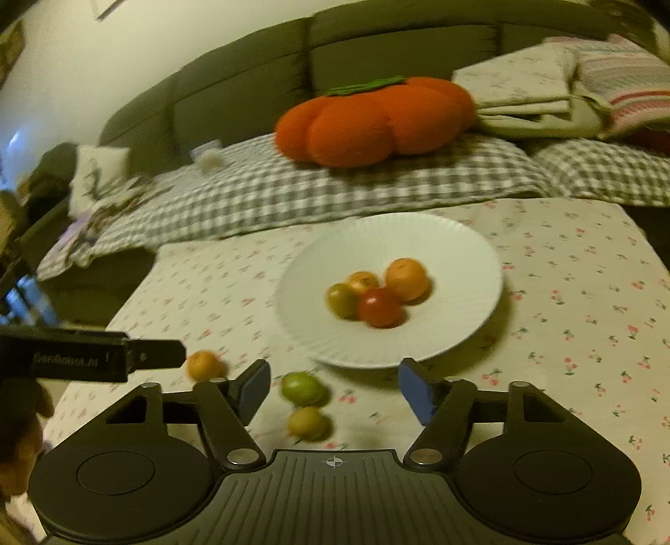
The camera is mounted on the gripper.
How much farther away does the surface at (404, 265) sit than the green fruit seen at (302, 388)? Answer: About 5.0 centimetres
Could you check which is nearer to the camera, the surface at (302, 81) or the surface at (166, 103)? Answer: The surface at (302, 81)
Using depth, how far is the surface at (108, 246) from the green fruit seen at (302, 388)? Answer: About 71.5 centimetres
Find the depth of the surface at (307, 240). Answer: About 43.6 centimetres
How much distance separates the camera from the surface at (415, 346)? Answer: About 22.6 centimetres
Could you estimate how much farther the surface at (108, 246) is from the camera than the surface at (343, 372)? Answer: About 37.9 centimetres
